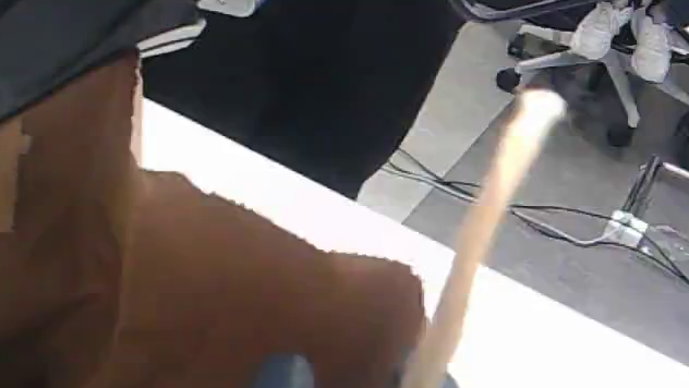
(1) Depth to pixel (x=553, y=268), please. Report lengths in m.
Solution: ~2.372 m.
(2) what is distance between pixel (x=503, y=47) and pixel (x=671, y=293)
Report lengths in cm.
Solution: ~142.4 cm.
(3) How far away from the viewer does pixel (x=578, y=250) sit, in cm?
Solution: ~248.3 cm.
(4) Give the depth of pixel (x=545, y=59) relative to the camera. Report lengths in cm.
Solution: ~330.4 cm.
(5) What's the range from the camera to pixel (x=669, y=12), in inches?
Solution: ~118.9 in.
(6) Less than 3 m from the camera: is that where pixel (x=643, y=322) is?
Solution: Yes.
